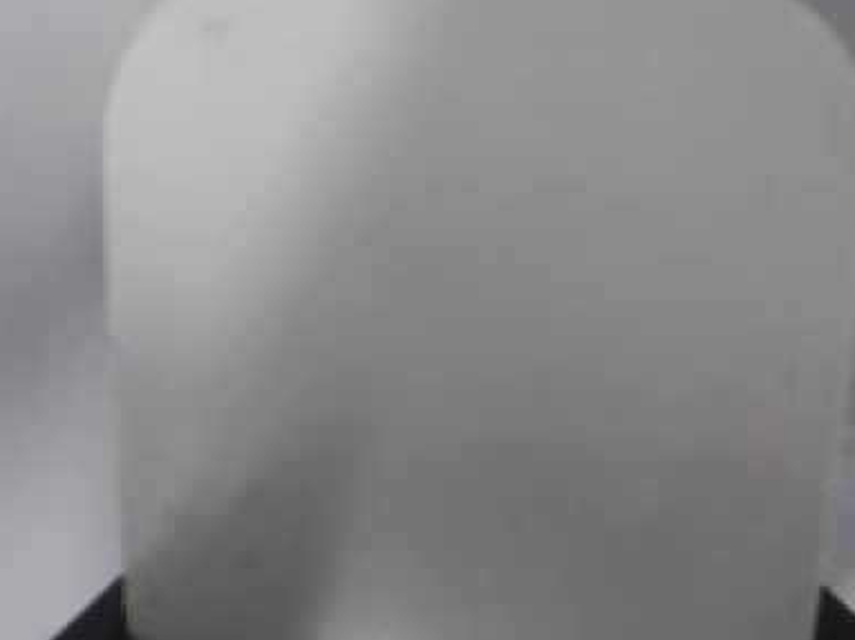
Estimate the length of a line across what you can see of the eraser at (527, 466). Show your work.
Physical span ≈ 6.0 cm
Opposite edges: (119, 466), (835, 466)
Span in the image = 835 − 119 = 716 px
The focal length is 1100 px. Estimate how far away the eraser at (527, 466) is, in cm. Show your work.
Depth = focal length × physical span ÷ span in the image = 1100 × 6.0 ÷ 716 = 9.2 cm
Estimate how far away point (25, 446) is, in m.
0.127
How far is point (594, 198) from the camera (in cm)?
8.6
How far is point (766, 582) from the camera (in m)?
0.093
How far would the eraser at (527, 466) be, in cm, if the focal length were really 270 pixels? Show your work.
Depth = focal length × physical span ÷ span in the image = 270 × 6.0 ÷ 716 = 2.3 cm
